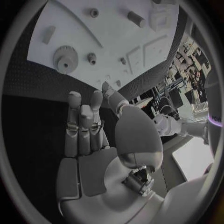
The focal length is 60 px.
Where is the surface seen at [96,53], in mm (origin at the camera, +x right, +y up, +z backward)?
(-36, 119, -133)

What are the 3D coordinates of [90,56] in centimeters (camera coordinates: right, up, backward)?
(-4.8, 10.8, -12.5)

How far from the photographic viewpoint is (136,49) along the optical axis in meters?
0.15

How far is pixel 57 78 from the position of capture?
0.443 feet

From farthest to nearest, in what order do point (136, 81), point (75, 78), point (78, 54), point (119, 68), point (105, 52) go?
point (136, 81) > point (119, 68) > point (75, 78) > point (105, 52) > point (78, 54)

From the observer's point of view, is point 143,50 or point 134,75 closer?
point 143,50

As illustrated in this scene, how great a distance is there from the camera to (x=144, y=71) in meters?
0.28

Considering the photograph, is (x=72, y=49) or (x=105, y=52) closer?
(x=72, y=49)

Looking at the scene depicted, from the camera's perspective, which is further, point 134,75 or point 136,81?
point 136,81

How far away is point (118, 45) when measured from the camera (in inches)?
5.06

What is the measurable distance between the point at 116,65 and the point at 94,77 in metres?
0.09

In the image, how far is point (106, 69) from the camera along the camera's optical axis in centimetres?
19.6

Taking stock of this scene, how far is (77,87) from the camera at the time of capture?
0.694ft

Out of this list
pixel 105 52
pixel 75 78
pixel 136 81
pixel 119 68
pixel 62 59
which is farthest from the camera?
pixel 136 81

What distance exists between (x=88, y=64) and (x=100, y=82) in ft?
0.30

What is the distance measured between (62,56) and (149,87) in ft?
2.25

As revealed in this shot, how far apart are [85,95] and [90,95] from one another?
0.03 metres

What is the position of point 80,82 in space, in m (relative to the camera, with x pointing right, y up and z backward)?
(-0.106, 0.082, -0.195)

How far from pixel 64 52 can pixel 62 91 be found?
0.414 feet

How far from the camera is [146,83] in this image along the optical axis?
427mm

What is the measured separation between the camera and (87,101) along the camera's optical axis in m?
0.33

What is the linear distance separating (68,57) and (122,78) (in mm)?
234

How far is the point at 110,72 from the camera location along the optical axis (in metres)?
0.22
